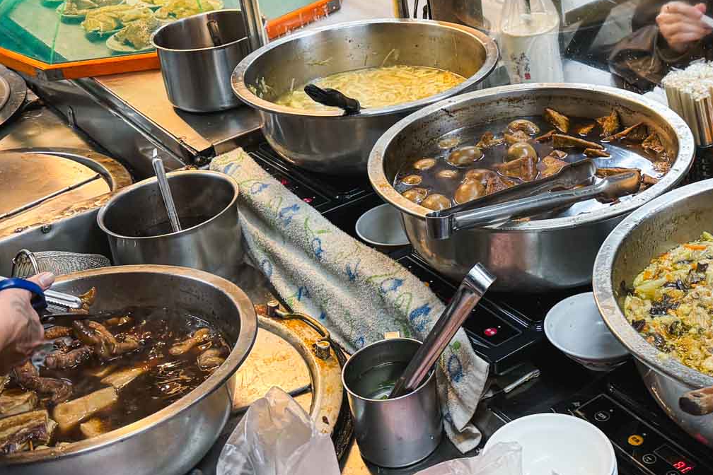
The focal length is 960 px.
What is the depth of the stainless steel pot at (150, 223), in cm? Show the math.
Edge pixels: (96, 222), (240, 222)
Actual span ≈ 32.0 cm
Span in pixels = 240 − 96 = 144 px
Depth = focal length × actual span / span in pixels = 960 × 32.0 / 144 = 213.3 cm
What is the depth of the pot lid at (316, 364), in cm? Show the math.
Edge pixels: (273, 299), (344, 458)
Actual span ≈ 32.7 cm
Span in pixels = √((344 − 273)² + (458 − 299)²) = 174 px
Depth = focal length × actual span / span in pixels = 960 × 32.7 / 174 = 180.4 cm
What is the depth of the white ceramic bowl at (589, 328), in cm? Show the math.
Edge pixels: (563, 300), (606, 371)
Actual span ≈ 13.5 cm
Span in pixels = √((606 − 563)² + (371 − 300)²) = 83 px
Depth = focal length × actual span / span in pixels = 960 × 13.5 / 83 = 156.1 cm
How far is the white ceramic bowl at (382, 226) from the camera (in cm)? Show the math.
Edge pixels: (356, 236), (402, 220)
Actual span ≈ 10.1 cm
Span in pixels = √((402 − 356)² + (236 − 220)²) = 49 px
Depth = focal length × actual span / span in pixels = 960 × 10.1 / 49 = 197.9 cm
